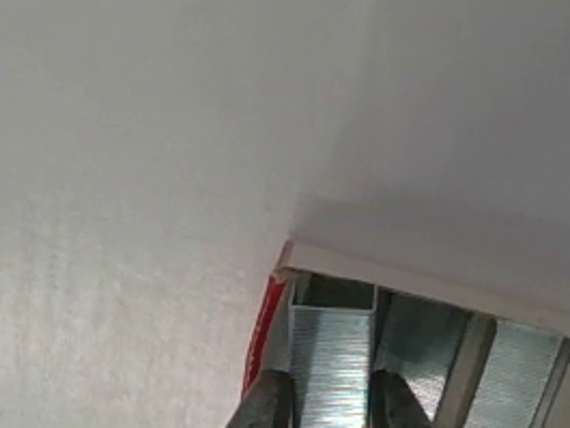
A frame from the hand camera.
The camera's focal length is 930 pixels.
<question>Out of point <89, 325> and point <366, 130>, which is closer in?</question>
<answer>Point <366, 130></answer>
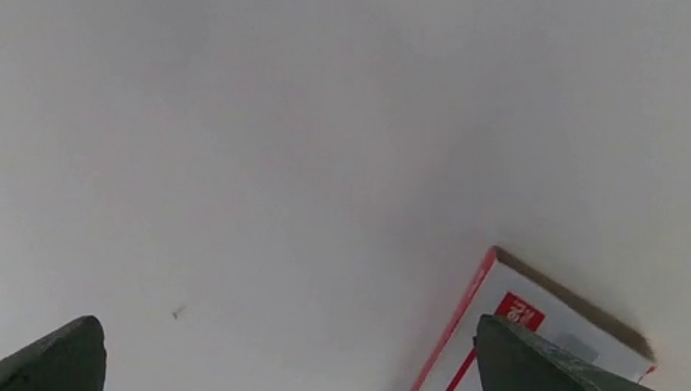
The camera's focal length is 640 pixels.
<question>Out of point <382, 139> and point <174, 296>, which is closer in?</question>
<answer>Point <382, 139></answer>
